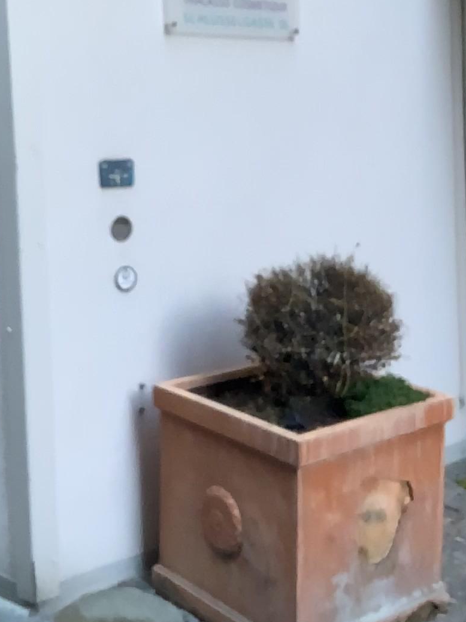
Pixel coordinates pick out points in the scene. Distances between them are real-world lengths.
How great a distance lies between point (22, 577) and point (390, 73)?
1.96 metres

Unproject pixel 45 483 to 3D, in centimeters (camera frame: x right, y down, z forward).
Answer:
(-49, 44, 255)

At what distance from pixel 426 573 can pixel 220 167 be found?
4.02ft

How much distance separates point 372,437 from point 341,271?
0.41 m

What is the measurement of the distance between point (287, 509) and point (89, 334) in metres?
0.71

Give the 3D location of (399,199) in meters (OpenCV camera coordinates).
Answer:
(0.57, -0.38, 3.33)

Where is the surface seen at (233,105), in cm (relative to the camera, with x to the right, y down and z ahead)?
(0, -61, 283)

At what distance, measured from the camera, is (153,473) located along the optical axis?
2.68 m

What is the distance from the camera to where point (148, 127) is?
2.64 metres

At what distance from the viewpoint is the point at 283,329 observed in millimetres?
2417

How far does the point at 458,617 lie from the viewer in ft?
8.45

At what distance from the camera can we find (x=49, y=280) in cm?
249

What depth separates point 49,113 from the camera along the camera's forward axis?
2434 millimetres

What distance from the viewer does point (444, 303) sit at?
3.63 metres

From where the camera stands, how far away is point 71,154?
8.18 ft

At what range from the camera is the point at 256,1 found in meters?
2.84
